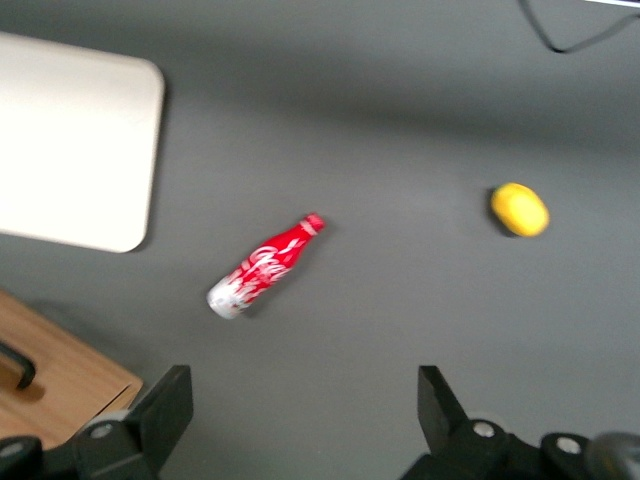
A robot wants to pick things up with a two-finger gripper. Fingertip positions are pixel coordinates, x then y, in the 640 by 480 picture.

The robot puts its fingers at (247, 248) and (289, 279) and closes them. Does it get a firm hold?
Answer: Yes

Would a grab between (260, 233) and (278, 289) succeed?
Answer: Yes

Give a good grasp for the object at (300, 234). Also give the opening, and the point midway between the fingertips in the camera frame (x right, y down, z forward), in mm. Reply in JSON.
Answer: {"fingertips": [[251, 243], [286, 281]], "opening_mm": 73, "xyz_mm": [-79, 31, 553]}

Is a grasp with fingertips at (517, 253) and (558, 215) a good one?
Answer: No

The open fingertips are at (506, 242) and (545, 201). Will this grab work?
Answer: Yes

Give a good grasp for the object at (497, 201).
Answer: [[497, 229], [534, 189]]

